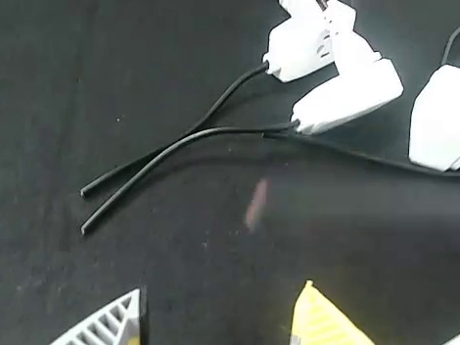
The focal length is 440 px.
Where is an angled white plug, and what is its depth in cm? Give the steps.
Location: (450, 136)
Opposite edges: (449, 169), (452, 67)
Span in the image = √((452 - 449)² + (169 - 67)²) = 102 px
Physical span ≈ 5.3 cm
Distance from the camera = focal length × physical span / span in the image = 440 × 5.3 / 102 = 22.9 cm
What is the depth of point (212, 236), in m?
0.217
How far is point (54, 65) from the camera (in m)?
0.272
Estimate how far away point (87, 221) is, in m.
0.219
